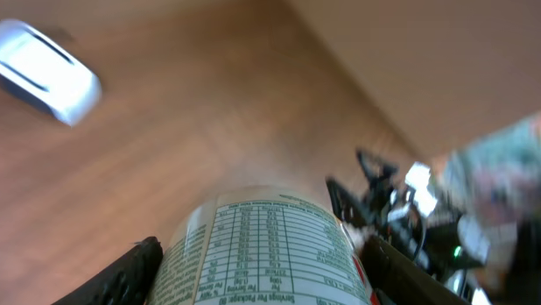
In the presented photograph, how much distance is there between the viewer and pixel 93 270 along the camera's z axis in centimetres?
40.9

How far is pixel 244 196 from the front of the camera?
9.1cm

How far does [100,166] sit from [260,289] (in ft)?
1.632

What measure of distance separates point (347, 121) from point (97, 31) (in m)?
0.651

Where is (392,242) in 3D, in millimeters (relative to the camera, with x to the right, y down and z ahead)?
(194, 143, 451)

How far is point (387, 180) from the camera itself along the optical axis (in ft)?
1.641

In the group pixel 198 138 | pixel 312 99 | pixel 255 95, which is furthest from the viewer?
pixel 312 99

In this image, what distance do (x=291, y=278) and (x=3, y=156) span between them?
0.532m

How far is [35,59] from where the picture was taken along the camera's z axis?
412 mm

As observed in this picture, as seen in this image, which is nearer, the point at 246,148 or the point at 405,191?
the point at 405,191

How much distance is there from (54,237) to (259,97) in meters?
0.487

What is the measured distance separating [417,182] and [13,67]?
59.2 centimetres

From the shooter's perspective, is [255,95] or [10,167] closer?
[10,167]

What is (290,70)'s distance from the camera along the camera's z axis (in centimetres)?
79.9

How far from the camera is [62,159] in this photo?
44.7 cm

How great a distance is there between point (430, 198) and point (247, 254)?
0.433 metres

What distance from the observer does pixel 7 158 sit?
0.414m

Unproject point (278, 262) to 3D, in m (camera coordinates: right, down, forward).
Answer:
(0.002, 0.026, 0.066)

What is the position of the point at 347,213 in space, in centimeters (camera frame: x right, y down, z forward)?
(12.2, 9.6, 44.8)

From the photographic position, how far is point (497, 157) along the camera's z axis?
183.9 centimetres

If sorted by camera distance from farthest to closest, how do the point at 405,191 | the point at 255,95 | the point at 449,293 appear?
1. the point at 255,95
2. the point at 405,191
3. the point at 449,293

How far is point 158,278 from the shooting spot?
0.079 meters

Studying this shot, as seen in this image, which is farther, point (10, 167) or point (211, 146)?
point (211, 146)
